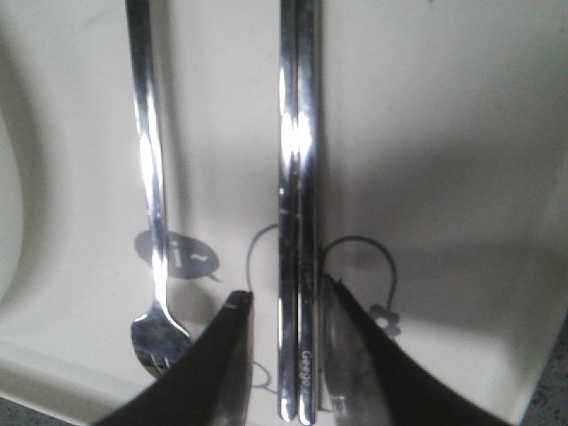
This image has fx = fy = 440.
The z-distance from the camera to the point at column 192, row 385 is 7 cm.
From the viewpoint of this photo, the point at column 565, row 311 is 12 cm away.
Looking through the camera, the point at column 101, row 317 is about 17 cm away.
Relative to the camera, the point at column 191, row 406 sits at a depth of 7 cm.
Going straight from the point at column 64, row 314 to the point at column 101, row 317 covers 2 cm.
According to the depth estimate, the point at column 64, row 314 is 18 cm from the camera.
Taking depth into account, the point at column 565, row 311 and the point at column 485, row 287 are 2 cm apart.
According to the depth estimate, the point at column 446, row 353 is 13 cm from the camera.
